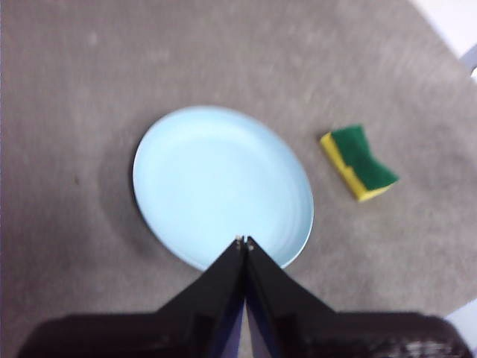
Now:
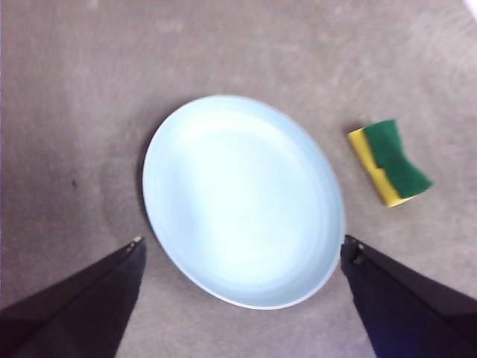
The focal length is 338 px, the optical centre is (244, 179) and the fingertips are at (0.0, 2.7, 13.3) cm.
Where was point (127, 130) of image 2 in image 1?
[121, 137]
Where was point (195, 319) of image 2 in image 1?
[180, 289]
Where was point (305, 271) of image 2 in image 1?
[279, 251]
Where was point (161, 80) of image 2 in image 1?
[150, 98]
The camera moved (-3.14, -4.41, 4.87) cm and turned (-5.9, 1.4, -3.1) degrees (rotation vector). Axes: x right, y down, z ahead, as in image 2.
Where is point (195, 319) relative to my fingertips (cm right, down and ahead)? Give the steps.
Same point in image 1: (180, 289)
Lens distortion: small
With the camera's turn undone = (180, 289) rotated by (5.9, -1.4, 3.1) degrees = (168, 248)
Parallax in y = 248 - 319 = -71 px
Pixels from centre = 248 - 179 = 69 px
Depth = (focal length · move down - pixels from centre · move ahead) / parallax = (338 · (-4.41) - 69 · 4.87) / (-71) = (-1490.58 - 336.03) / (-71) = -1826.61 / (-71) = 25.7 cm
Right of the camera = (x - centre x) · depth / focal length = (195 - 244) · 25.7 / 338 = -3.7 cm
Down from the camera = (y - centre y) · depth / focal length = (319 - 179) · 25.7 / 338 = 10.6 cm
Offset = (right, down, depth) - fingertips = (-3.7, 10.6, 25.7) - (0.0, 2.7, 13.3) = (-3.7, 7.9, 12.4) cm
Between the fingers? no
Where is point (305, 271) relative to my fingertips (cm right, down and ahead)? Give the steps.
Same point in image 1: (279, 251)
Lens distortion: small
With the camera's turn undone = (279, 251) rotated by (5.9, -1.4, 3.1) degrees = (267, 217)
Parallax in y = 217 - 271 = -54 px
Pixels from centre = 217 - 179 = 38 px
Depth = (focal length · move down - pixels from centre · move ahead) / parallax = (338 · (-4.41) - 38 · 4.87) / (-54) = (-1490.58 - 185.06) / (-54) = -1675.64 / (-54) = 31.0 cm
Right of the camera = (x - centre x) · depth / focal length = (305 - 244) · 31.0 / 338 = 5.6 cm
Down from the camera = (y - centre y) · depth / focal length = (271 - 179) · 31.0 / 338 = 8.4 cm
Offset = (right, down, depth) - fingertips = (5.6, 8.4, 31.0) - (0.0, 2.7, 13.3) = (5.6, 5.7, 17.7) cm
Between the fingers? no
